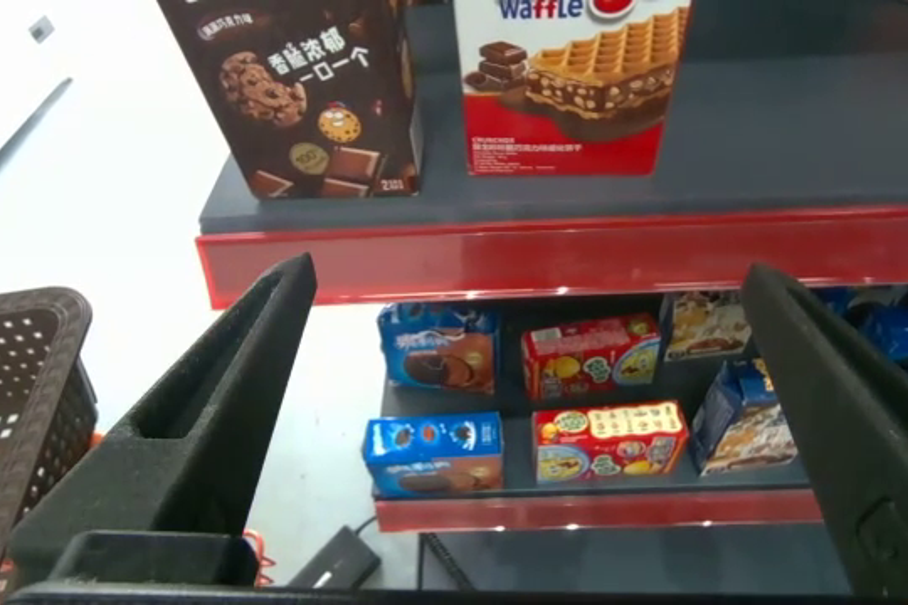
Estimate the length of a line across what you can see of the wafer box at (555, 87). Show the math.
True size ≈ 8.8 cm
Endpoints: (463, 87), (671, 87)
Size in the image = 671 − 463 = 208 px
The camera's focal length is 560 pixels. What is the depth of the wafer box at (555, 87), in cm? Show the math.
Depth = focal length × true size ÷ size in the image = 560 × 8.8 ÷ 208 = 23.7 cm
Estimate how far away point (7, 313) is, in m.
0.313
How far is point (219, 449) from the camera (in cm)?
8.4
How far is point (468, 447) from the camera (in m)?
0.514
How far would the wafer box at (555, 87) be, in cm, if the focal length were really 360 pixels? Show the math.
Depth = focal length × true size ÷ size in the image = 360 × 8.8 ÷ 208 = 15.2 cm
